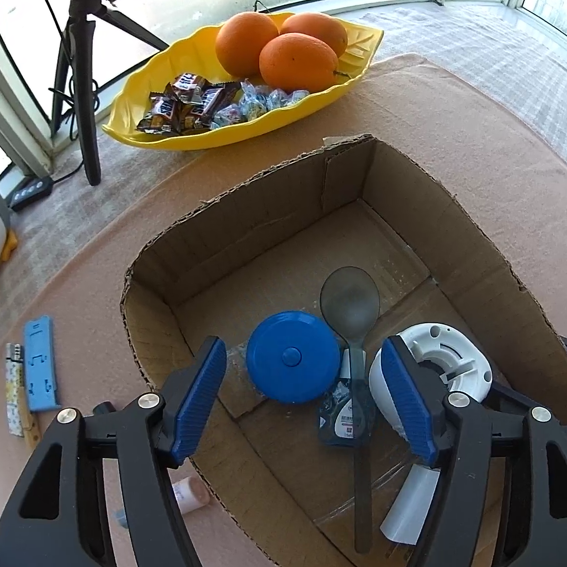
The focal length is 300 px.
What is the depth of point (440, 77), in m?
0.303
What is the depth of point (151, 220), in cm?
21.6
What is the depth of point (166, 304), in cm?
17.0
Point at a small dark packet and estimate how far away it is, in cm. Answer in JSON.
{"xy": [161, 117], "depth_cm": 21.7}
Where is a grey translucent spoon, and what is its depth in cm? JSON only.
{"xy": [348, 293], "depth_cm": 17.8}
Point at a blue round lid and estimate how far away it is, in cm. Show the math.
Location: (291, 355)
Edges: (249, 374), (336, 340)
Size in the image = sqrt((336 - 249)^2 + (374 - 340)^2) = 93 px
Real size ≈ 5.0 cm
Distance = focal length * real size / size in the image = 300 * 5.0 / 93 = 16.1 cm
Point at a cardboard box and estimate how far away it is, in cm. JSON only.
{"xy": [256, 252], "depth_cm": 19.0}
